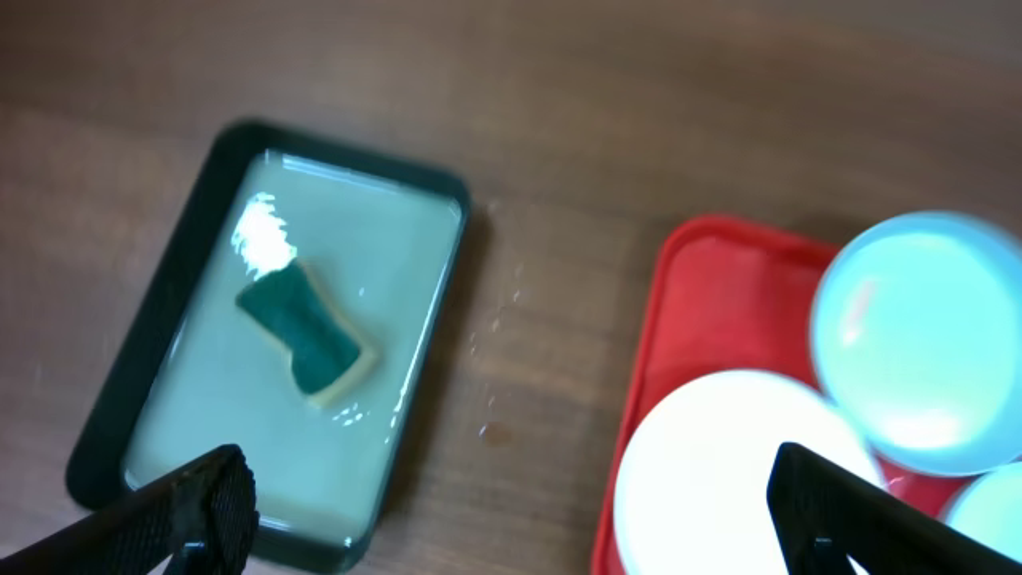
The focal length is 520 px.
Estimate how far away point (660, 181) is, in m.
0.414
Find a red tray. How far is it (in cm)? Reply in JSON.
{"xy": [740, 270], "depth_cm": 39.6}
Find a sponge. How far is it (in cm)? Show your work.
Pixel: (281, 301)
Edge pixels: (265, 275), (350, 387)
Apparent size = sqrt((350 - 265)^2 + (387 - 275)^2) = 141 px
Physical size ≈ 9.4 cm
Distance = focal length * physical size / apparent size = 520 * 9.4 / 141 = 34.7 cm
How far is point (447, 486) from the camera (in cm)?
35.1
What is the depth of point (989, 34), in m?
0.460
